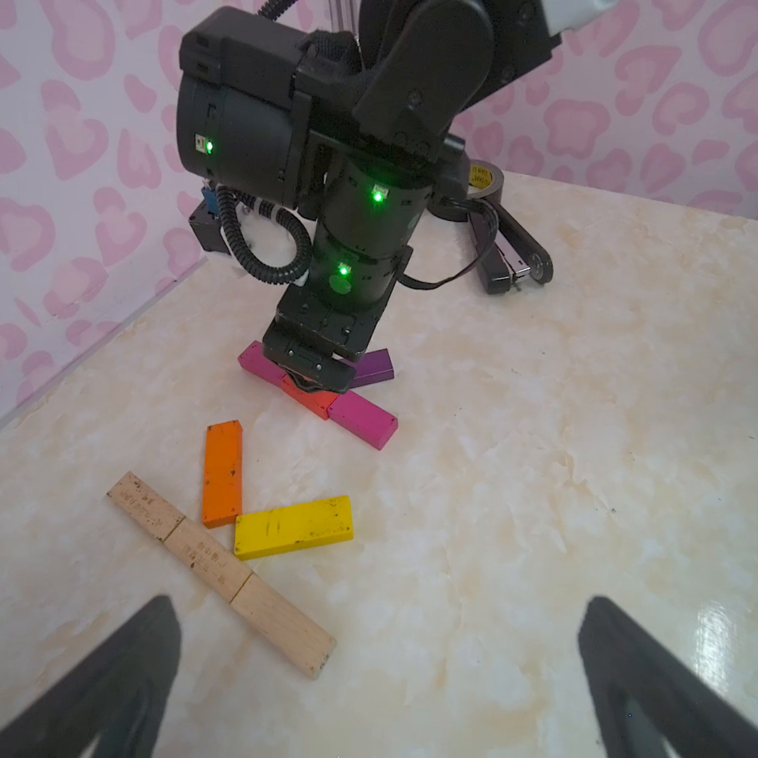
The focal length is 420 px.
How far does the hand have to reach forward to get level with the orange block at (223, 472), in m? Approx. 0.228 metres.
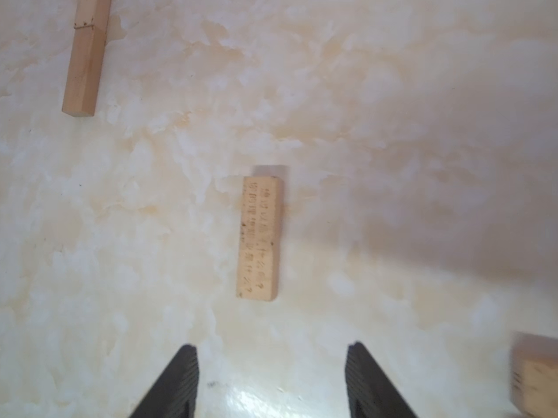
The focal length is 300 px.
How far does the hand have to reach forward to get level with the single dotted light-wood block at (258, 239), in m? Approx. 0.102 metres.
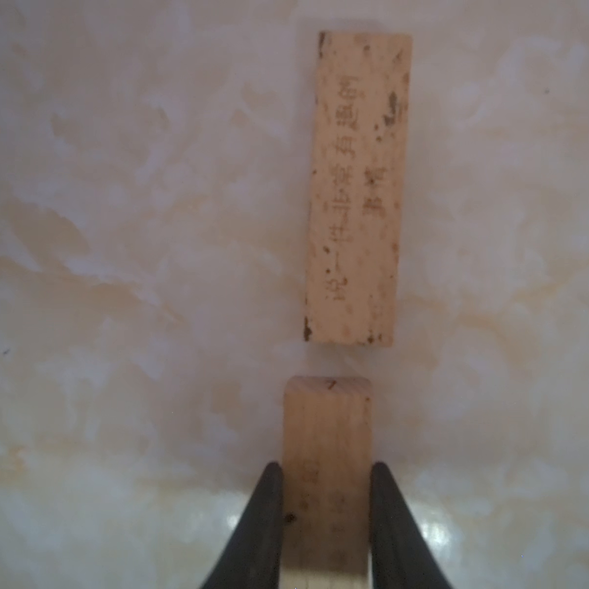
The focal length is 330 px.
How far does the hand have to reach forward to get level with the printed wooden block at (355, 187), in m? Approx. 0.023 metres.
